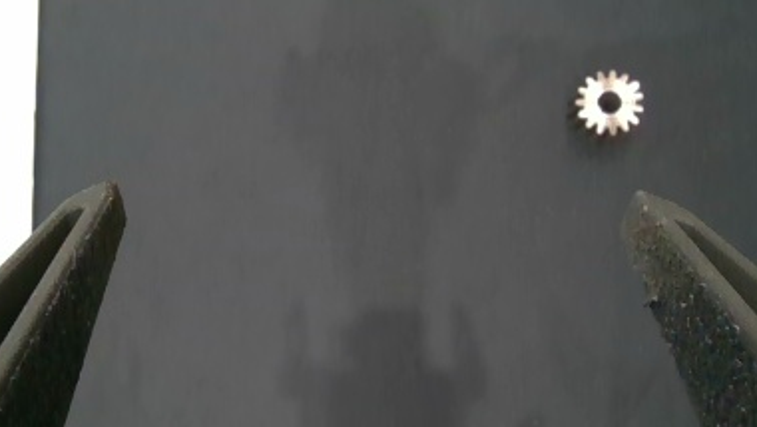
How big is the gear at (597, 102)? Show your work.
Physical size ≈ 3.8 cm
Edges: (576, 102), (638, 102)
Size in pixels = 638 - 576 = 62 px
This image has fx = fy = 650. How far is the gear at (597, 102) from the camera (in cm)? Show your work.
Depth = focal length * physical size / size in pixels = 650 * 3.8 / 62 = 39.8 cm
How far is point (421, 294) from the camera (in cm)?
43.5
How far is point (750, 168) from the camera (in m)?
0.419
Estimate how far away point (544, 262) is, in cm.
42.8
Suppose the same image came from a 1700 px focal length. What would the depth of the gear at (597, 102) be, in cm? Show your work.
Depth = focal length * physical size / size in pixels = 1700 * 3.8 / 62 = 104.2 cm
